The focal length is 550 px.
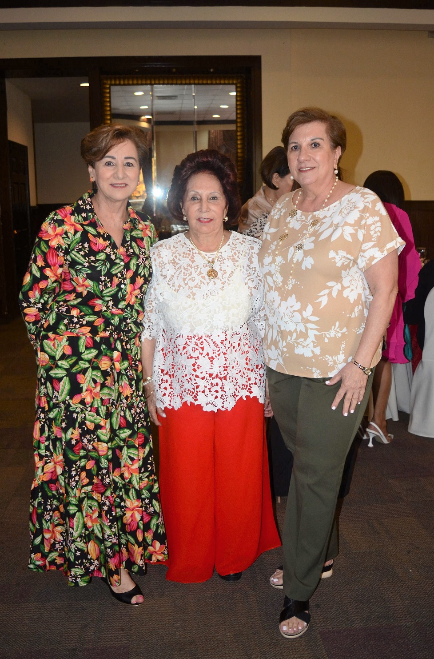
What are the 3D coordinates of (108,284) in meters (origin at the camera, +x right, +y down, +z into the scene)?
(-0.38, -0.16, 1.91)

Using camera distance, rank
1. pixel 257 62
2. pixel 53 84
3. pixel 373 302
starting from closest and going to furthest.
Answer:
pixel 373 302, pixel 257 62, pixel 53 84

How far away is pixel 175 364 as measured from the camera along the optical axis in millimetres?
2077

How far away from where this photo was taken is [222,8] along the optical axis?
5.85 m

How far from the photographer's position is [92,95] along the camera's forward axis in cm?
644

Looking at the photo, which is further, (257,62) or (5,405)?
(257,62)

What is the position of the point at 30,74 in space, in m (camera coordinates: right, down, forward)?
(-2.27, -3.09, 6.67)

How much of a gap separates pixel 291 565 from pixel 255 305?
3.10ft

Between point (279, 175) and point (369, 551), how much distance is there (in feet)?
6.45

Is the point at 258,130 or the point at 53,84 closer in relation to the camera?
the point at 258,130

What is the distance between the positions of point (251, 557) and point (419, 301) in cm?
215

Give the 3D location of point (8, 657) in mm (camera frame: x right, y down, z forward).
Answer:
(-697, 1096, 1832)

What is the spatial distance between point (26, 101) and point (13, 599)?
9.31 meters

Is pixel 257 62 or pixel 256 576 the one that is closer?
pixel 256 576

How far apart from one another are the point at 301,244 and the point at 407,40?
234 inches

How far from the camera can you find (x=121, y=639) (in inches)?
75.4

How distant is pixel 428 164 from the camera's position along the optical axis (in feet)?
22.1

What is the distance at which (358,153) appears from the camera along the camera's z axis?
6.65m

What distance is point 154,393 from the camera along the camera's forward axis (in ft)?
7.14

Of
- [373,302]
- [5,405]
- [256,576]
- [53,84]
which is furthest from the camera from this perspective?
[53,84]

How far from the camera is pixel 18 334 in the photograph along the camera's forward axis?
6.93 metres

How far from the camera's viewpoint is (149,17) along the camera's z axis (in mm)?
5853

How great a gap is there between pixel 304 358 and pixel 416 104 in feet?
19.5
